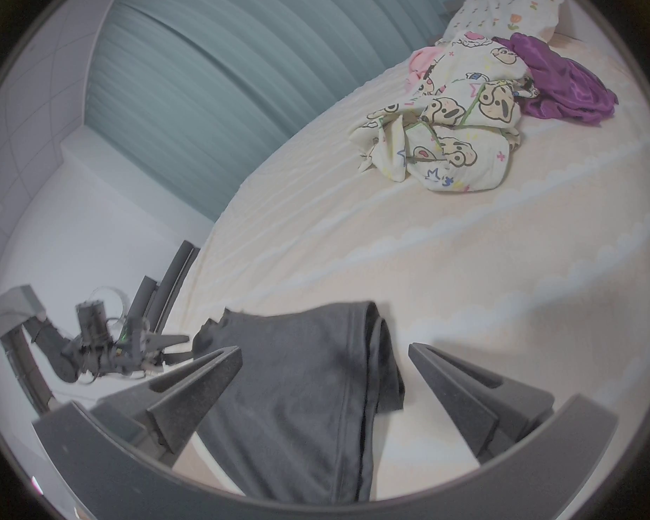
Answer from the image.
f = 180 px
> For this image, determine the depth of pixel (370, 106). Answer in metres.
0.417
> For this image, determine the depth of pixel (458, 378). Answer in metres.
0.052
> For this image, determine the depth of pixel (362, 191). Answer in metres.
0.234
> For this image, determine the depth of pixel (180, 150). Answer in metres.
1.386
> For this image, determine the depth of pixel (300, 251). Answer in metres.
0.255
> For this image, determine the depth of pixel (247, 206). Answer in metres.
0.674
